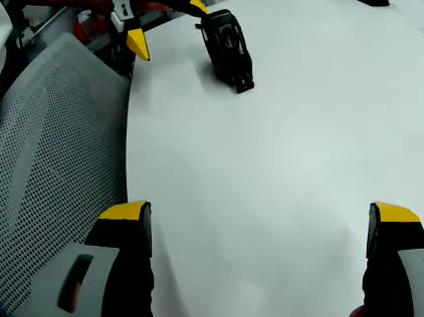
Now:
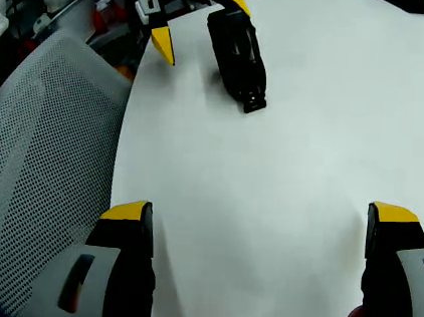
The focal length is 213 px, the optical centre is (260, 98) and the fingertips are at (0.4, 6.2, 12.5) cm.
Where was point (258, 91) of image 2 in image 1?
[247, 75]
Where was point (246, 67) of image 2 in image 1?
[236, 57]
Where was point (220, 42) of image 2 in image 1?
[214, 38]
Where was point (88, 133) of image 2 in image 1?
[95, 130]
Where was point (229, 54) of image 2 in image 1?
[222, 47]
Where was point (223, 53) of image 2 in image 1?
[217, 47]
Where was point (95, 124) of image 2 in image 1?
[101, 121]
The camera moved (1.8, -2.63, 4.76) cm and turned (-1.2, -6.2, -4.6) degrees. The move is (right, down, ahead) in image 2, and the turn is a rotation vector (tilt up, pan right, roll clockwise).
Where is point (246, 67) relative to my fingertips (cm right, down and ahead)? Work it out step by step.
In image 1: (236, 57)
Lens distortion: small
Corrected for the turn = (236, 57) rotated by (1.2, 6.2, 4.6) degrees = (263, 52)
Shift in x = 263 − 246 = 17 px
Pixels from centre = 263 − 260 = 3 px
Depth = (focal length × move right − pixels from centre × move ahead) ÷ shift = (213 × 1.8 − 3 × 4.76) ÷ 17 = (383.4 − 14.28) ÷ 17 = 369.12 ÷ 17 = 21.7 cm
Right of the camera = (x − centre x) × depth ÷ focal length = (246 − 260) × 21.7 ÷ 213 = -1.4 cm
Down from the camera = (y − centre y) × depth ÷ focal length = (67 − 98) × 21.7 ÷ 213 = -3.2 cm
From the fingertips = (right, down, depth) − fingertips = (-1.4, -3.2, 21.7) − (0.4, 6.2, 12.5) = (-1.8, -9.4, 9.2) cm
Between the fingers? no
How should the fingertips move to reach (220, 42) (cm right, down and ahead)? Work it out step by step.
In image 1: (214, 38)
Lens distortion: small
Corrected for the turn = (214, 38) rotated by (1.2, 6.2, 4.6) degrees = (242, 32)
Shift in x = 242 − 220 = 22 px
Pixels from centre = 242 − 260 = -18 px
Depth = (focal length × move right − pixels from centre × move ahead) ÷ shift = (213 × 1.8 − (-18) × 4.76) ÷ 22 = (383.4 − (-85.68)) ÷ 22 = 469.08 ÷ 22 = 21.3 cm
Right of the camera ≈ -4.2 cm
Down from the camera ≈ -5.9 cm
From the fingertips = (right, down, depth) − fingertips = (-4.2, -5.9, 21.3) − (0.4, 6.2, 12.5) = (-4.6, -12.1, 8.8) cm
Between the fingers? no
